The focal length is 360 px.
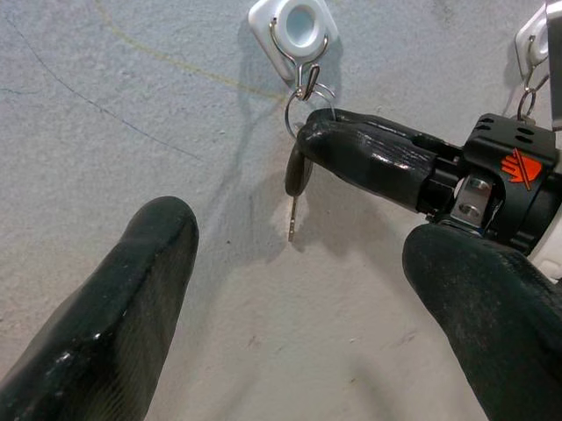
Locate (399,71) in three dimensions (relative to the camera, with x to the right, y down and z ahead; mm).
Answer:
(78, -92, 234)

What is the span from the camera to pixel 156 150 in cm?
18.6

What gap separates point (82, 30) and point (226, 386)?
0.247 meters

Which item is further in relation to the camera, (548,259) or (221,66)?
(221,66)

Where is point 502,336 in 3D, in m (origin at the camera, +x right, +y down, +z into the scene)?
(0.042, 0.024, 0.068)

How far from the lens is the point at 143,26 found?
0.163 m

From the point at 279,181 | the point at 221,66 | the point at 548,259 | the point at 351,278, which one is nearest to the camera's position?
the point at 548,259

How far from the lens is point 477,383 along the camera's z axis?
0.076 meters

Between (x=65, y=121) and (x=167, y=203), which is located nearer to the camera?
(x=167, y=203)

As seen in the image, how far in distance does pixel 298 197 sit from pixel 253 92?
0.241ft

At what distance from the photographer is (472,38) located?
250mm

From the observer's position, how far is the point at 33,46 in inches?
5.79

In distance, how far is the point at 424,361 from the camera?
0.390 m

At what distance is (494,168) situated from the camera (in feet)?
0.447

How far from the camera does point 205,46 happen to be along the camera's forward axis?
0.178m

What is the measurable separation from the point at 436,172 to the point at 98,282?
0.442ft

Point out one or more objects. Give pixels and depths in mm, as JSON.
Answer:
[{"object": "key", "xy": [297, 176], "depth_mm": 207}]

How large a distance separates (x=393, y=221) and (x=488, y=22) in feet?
0.518
